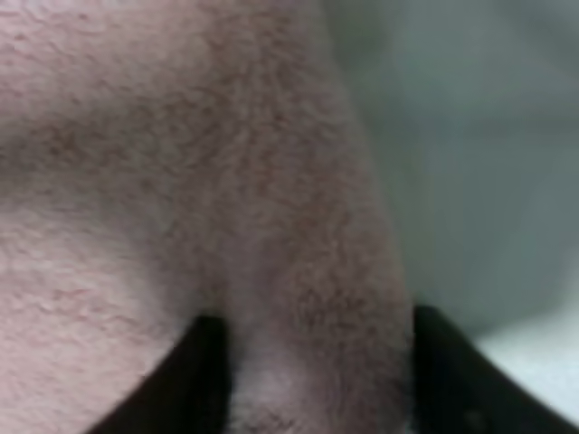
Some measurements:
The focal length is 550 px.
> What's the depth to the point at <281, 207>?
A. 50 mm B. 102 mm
B
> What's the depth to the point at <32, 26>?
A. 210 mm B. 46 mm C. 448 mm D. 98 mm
D
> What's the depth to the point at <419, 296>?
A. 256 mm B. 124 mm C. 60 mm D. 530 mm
B
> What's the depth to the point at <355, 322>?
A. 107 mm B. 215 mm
A
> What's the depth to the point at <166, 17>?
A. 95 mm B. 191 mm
A
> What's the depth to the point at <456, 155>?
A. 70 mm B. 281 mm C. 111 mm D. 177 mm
C
